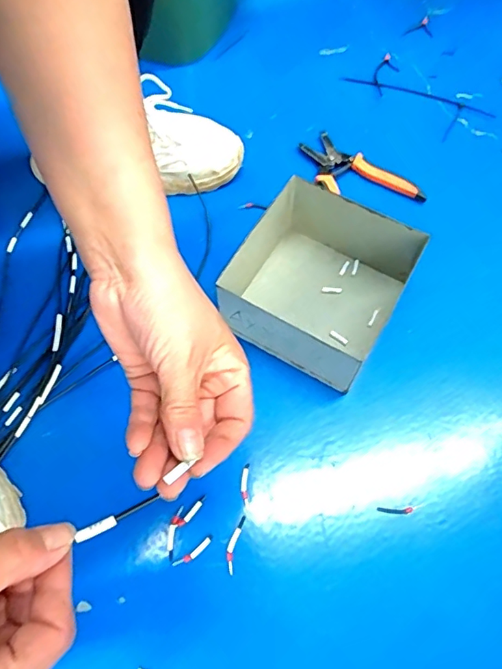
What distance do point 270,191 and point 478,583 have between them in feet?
1.506

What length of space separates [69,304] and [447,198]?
0.459m

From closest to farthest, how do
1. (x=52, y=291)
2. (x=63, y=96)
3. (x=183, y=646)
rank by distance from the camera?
(x=63, y=96) → (x=183, y=646) → (x=52, y=291)

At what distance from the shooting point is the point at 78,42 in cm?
26.6

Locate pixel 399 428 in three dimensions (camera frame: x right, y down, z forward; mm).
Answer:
(146, 92, 488)

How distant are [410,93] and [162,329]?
56.7 cm

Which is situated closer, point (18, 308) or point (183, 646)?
point (183, 646)

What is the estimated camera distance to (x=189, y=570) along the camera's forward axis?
1.442ft

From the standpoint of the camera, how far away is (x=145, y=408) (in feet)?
1.001

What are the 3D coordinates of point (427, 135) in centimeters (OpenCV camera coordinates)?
(23.1, -26.2, 65.2)

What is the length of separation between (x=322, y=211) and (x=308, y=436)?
0.787 ft

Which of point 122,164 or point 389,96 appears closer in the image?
point 122,164

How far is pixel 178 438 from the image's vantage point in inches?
10.81

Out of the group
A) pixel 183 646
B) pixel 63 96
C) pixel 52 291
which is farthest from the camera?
pixel 52 291

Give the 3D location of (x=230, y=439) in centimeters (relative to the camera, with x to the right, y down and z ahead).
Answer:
(-1.2, 6.1, 28.9)

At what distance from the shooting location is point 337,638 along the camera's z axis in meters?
0.422

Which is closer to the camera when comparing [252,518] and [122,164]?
[122,164]

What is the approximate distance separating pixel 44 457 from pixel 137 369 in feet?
0.763

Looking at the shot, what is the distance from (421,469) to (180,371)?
0.984ft

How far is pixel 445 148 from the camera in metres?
0.647

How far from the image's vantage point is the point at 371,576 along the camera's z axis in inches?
17.45

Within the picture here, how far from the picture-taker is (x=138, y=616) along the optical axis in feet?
1.393

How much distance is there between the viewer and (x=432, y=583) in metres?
0.437
